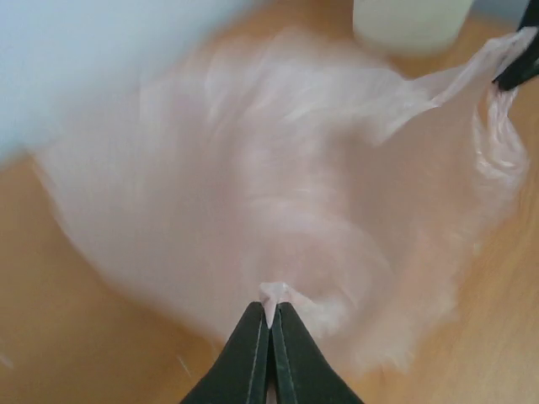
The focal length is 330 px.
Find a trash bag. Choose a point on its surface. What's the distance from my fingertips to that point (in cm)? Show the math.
Where the fingertips would meet: pixel (271, 323), depth ≈ 9.5 cm
Trash bag: pixel (281, 170), depth ≈ 41.3 cm
Ahead = object depth − fingertip depth = 41.3 − 9.5 = 31.8 cm
Right of the fingertips ≈ 1.7 cm
Down from the fingertips ≈ -7.6 cm
Distance = √(ahead² + right² + down²) = √(31.8² + 1.7² + (-7.6)²) = 32.7 cm
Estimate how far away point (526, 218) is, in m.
0.379
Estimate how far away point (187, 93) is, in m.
0.538
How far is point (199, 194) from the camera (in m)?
0.411
